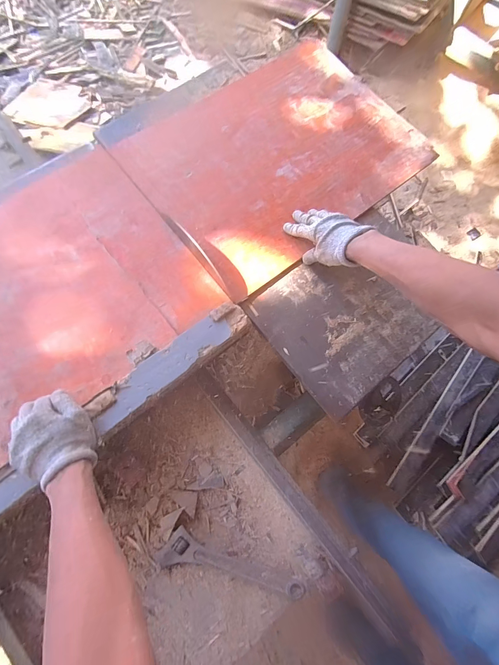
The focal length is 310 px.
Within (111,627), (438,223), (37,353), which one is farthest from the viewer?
(438,223)

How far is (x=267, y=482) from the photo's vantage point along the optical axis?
1.866ft

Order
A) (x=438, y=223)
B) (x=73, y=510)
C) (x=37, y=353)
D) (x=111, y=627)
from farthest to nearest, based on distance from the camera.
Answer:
(x=438, y=223) → (x=37, y=353) → (x=73, y=510) → (x=111, y=627)

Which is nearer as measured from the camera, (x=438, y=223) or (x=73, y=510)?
(x=73, y=510)

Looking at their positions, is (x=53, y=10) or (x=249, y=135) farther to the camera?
(x=53, y=10)

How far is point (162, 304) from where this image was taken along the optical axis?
572 millimetres

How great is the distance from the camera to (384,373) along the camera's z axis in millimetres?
584

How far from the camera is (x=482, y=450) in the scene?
1166 millimetres

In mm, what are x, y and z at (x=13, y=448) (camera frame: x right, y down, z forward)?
(-326, 161, 424)

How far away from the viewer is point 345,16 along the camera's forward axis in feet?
5.037

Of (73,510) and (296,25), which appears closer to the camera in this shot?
(73,510)

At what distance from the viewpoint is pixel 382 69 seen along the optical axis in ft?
5.493

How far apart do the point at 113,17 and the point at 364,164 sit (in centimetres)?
221.8

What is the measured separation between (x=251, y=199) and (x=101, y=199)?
30.5cm

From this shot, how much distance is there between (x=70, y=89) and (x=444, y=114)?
1.934m

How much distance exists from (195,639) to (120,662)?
15.65 inches

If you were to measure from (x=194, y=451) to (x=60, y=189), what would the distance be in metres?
0.587

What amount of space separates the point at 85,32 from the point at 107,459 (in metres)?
2.386

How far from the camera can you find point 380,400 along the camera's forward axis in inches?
28.38

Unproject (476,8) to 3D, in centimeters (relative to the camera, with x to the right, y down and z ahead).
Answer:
(122.4, -175.0, 165.3)

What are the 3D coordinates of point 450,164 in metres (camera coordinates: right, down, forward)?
(1.115, -0.934, 1.701)

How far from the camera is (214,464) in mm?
580

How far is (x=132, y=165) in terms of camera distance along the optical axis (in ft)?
2.101
